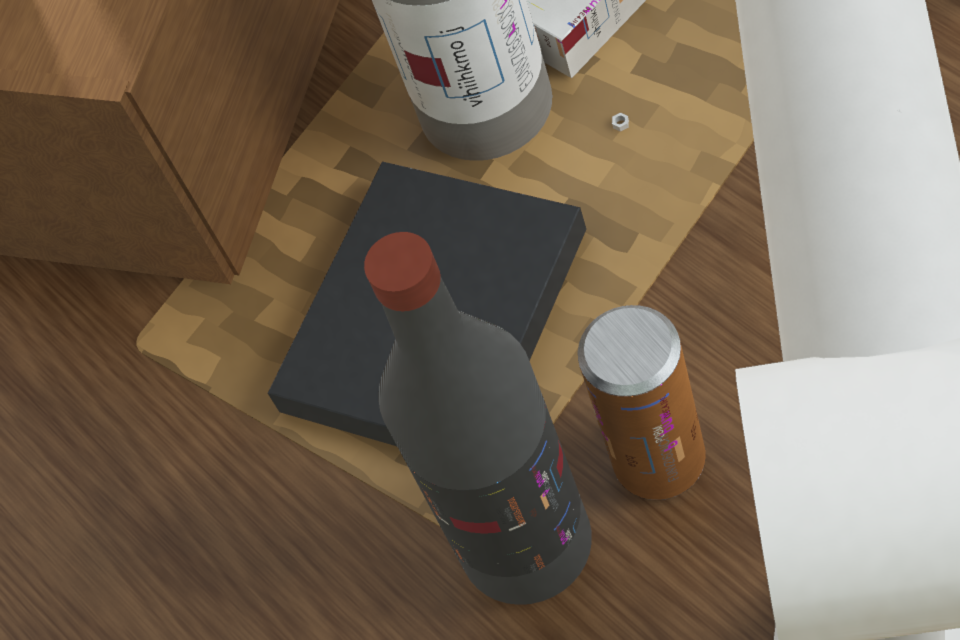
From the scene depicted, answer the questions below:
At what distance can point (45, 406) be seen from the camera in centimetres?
118.6

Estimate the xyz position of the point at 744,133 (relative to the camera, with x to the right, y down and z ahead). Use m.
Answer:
(0.164, -0.116, 1.180)

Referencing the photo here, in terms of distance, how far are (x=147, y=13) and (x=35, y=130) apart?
0.316 feet

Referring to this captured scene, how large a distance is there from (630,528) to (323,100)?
0.381 m

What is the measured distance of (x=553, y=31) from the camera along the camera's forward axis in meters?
1.199

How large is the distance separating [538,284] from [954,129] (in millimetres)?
272

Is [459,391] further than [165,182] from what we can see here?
No

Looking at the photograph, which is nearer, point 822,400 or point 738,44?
point 822,400

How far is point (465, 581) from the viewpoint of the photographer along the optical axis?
1068 mm

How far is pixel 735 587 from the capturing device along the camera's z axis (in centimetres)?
103.4

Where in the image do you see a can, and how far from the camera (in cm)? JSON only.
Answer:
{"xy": [643, 401], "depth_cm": 96.5}

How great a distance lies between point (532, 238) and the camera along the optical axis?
1.141 metres

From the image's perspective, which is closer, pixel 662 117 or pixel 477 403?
pixel 477 403

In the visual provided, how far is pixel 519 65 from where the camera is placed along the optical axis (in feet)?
3.790

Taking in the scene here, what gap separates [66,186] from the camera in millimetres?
1142

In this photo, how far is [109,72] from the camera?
3.449 feet

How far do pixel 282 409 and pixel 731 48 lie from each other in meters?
0.368

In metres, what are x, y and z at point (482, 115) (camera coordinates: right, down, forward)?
(0.002, -0.126, 1.171)
